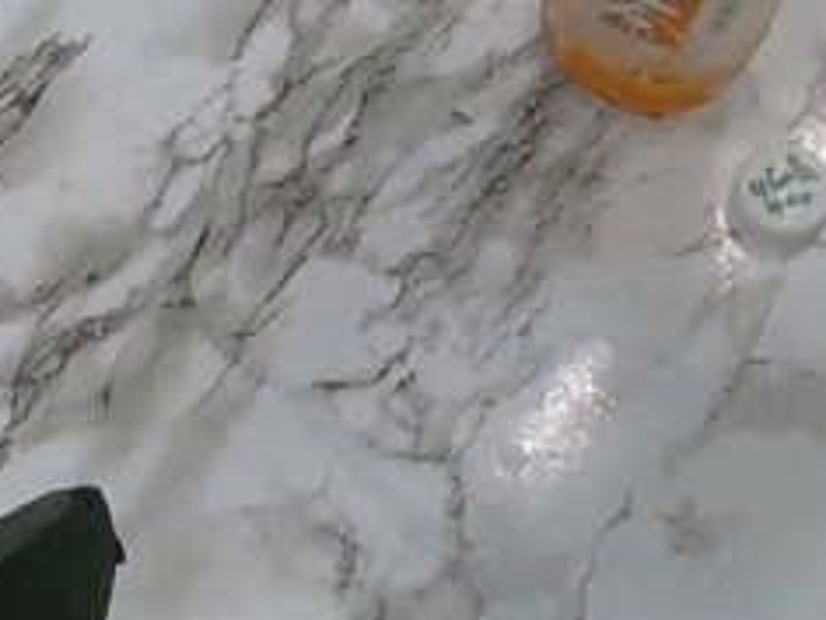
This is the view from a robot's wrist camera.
Determine whether the white cap is narrower than 0.8in. Write 1 for yes and 0 for no.

0

